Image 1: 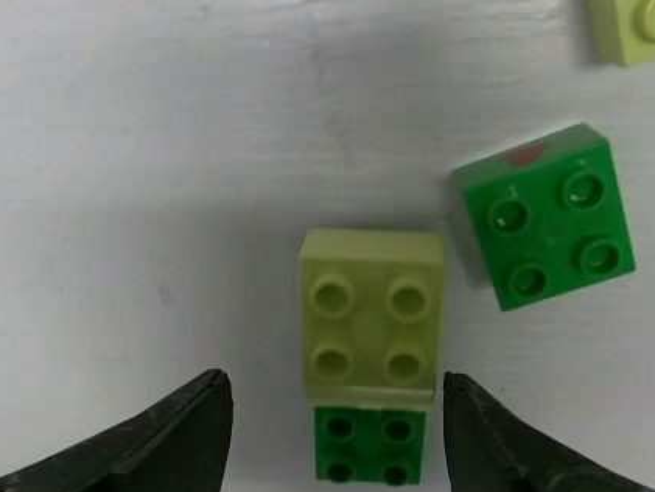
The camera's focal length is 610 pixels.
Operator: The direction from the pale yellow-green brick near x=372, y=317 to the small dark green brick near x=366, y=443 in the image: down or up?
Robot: down
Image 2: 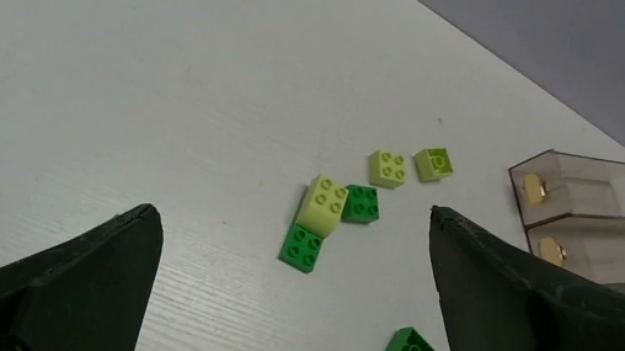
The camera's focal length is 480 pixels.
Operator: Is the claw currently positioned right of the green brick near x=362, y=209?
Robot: no
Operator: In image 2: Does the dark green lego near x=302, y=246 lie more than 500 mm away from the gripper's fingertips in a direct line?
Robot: no
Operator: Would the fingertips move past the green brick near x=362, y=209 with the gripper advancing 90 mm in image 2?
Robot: no
